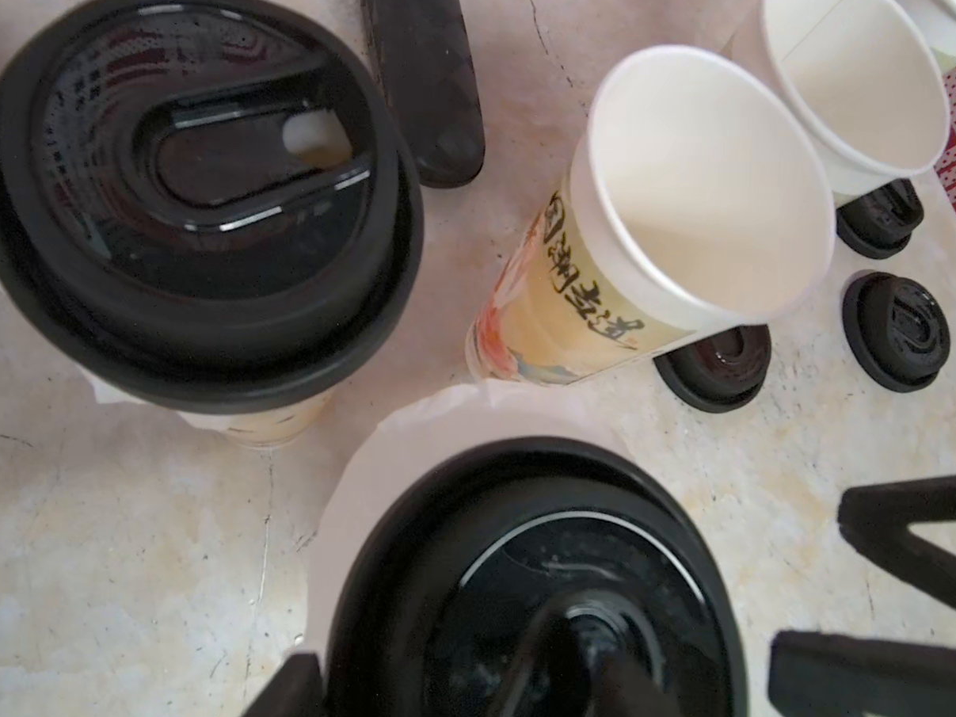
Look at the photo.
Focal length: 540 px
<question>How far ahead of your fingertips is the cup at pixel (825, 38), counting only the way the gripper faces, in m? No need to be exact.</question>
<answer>Approx. 0.20 metres</answer>
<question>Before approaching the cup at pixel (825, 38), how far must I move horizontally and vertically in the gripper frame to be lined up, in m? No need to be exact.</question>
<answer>Right 0.16 metres, up 0.11 metres</answer>
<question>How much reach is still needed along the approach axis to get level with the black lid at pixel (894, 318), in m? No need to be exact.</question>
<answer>Approx. 0.31 metres</answer>
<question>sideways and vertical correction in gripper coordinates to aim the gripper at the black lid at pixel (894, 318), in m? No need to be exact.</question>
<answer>Right 0.32 metres, down 0.05 metres</answer>
